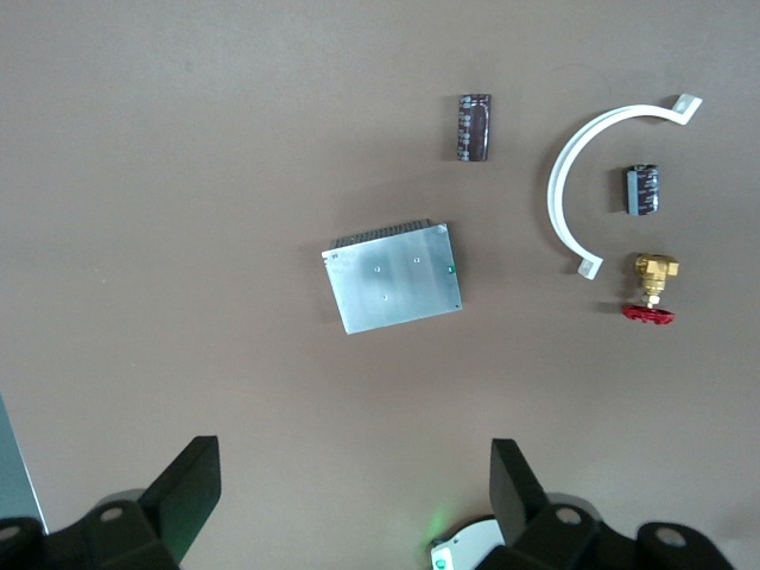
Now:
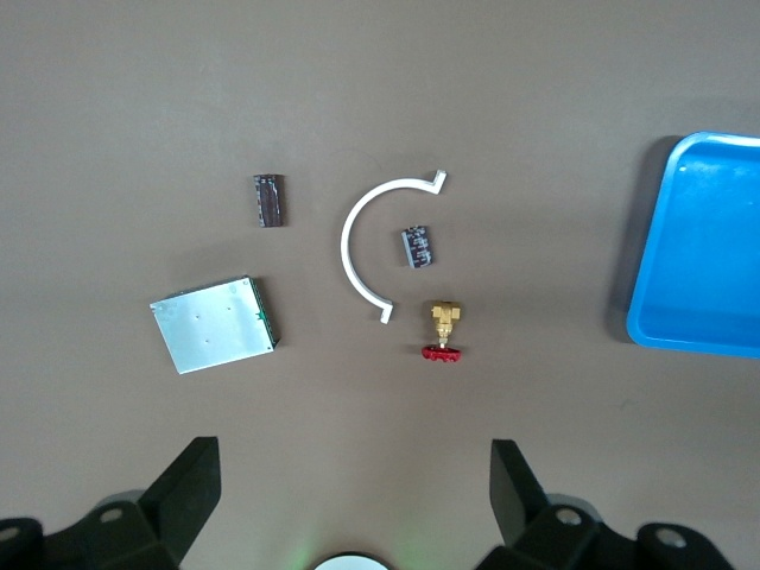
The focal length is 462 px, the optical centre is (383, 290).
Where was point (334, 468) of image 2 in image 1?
[495, 433]
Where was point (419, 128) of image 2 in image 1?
[669, 37]
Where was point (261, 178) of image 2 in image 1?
[472, 99]
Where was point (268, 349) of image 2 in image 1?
[456, 308]
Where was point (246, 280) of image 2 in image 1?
[442, 228]
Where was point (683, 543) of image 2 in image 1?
on the gripper
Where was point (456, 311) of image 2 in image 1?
[674, 267]
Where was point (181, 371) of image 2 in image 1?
[350, 330]
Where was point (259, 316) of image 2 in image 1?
[451, 269]
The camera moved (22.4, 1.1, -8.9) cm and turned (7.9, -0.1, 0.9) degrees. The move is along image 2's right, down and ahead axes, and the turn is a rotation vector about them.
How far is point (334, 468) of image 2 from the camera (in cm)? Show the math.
Match in image 1: (495, 433)
Lens distortion: small
With the camera's turn undone = (495, 433) rotated by (-7.9, 0.1, -0.9) degrees = (505, 505)
Shift in x = 505 − 334 = 171 px
Pixels from centre = 505 − 383 = 122 px
Depth = (focal length × move right − pixels from centre × move ahead) / shift = (462 × 22.4 − 122 × (-8.9)) / 171 = (10348.8 − (-1085.8)) / 171 = 11434.6 / 171 = 66.9 cm
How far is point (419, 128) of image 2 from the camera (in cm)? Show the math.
Match in image 1: (669, 37)
Lens distortion: small
With the camera's turn undone = (669, 37) rotated by (-7.9, 0.1, -0.9) degrees = (649, 110)
Shift in x = 649 − 419 = 230 px
Pixels from centre = 649 − 383 = 266 px
Depth = (focal length × move right − pixels from centre × move ahead) / shift = (462 × 22.4 − 266 × (-8.9)) / 230 = (10348.8 − (-2367.4)) / 230 = 12716.2 / 230 = 55.3 cm
